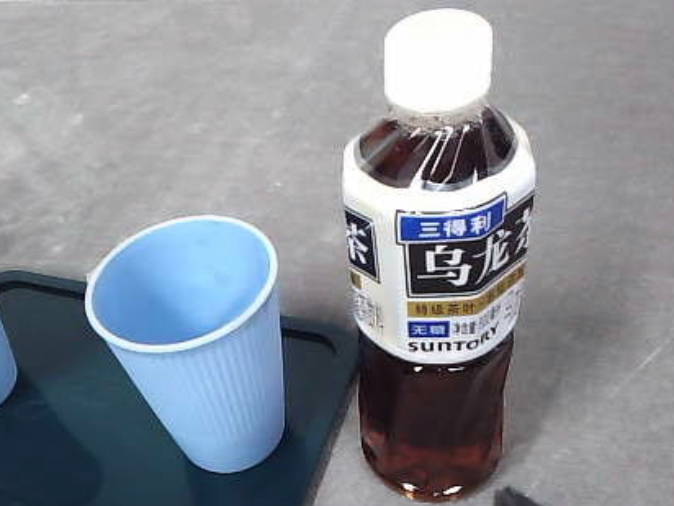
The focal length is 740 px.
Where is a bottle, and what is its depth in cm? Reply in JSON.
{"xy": [440, 180], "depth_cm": 21.8}
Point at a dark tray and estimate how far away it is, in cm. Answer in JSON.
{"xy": [72, 462], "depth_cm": 38.3}
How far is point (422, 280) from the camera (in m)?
0.238
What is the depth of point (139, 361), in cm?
29.1
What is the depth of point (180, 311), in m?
0.362
